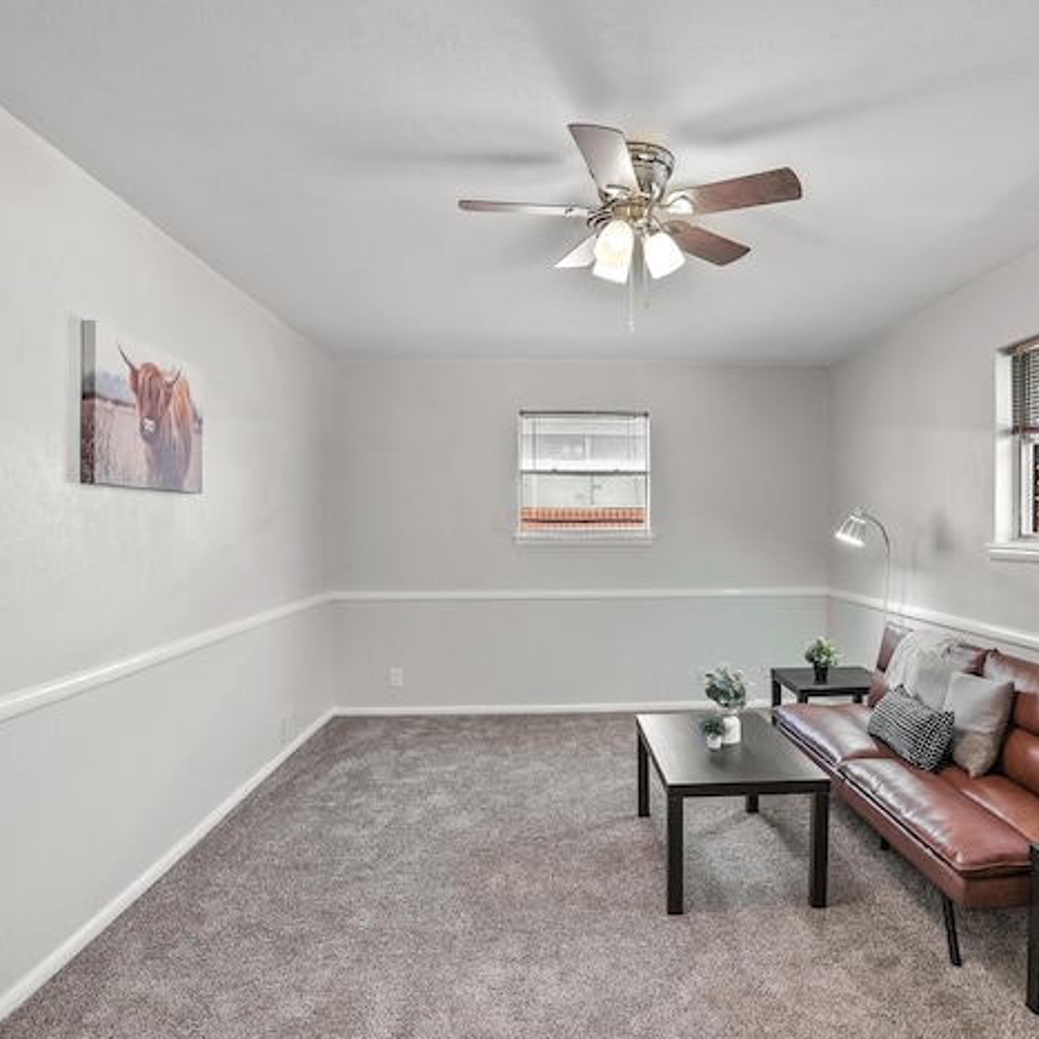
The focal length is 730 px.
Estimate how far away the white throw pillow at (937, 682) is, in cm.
315.0
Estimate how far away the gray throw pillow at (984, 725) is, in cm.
279.7
